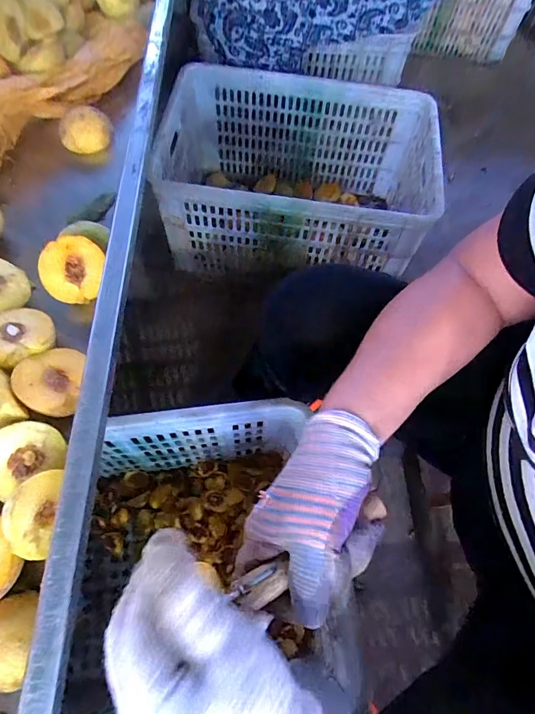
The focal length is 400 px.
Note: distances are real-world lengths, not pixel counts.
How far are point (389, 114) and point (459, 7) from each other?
0.80 m

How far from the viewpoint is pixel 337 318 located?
410 millimetres

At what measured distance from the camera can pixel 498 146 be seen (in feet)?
4.60

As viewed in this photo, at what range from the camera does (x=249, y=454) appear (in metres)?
0.73

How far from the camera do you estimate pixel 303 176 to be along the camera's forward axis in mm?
1116

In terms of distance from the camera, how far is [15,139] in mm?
556

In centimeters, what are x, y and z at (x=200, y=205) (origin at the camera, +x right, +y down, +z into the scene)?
(-12.4, -27.8, 75.5)

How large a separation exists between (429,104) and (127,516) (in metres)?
0.98

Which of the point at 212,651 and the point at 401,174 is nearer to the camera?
the point at 212,651

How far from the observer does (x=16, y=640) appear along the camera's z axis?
285mm

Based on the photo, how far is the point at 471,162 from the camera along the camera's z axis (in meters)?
1.38

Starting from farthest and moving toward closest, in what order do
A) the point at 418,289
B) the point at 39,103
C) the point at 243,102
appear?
1. the point at 243,102
2. the point at 39,103
3. the point at 418,289

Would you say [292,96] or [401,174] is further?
[401,174]

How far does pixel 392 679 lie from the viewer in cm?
63.0

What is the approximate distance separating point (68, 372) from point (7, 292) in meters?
0.12

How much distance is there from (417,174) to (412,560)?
0.84 m

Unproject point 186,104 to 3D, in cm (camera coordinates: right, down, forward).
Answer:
(-17.8, -55.3, 90.4)

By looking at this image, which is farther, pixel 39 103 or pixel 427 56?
pixel 427 56

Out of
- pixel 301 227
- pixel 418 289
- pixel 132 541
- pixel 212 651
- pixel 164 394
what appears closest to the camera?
pixel 212 651

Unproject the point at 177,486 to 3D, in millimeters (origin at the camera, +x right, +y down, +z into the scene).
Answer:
(-162, 233, 722)

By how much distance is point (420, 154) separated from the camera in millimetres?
924

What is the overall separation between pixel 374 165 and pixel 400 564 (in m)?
0.92

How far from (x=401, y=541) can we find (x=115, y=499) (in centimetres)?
51.7
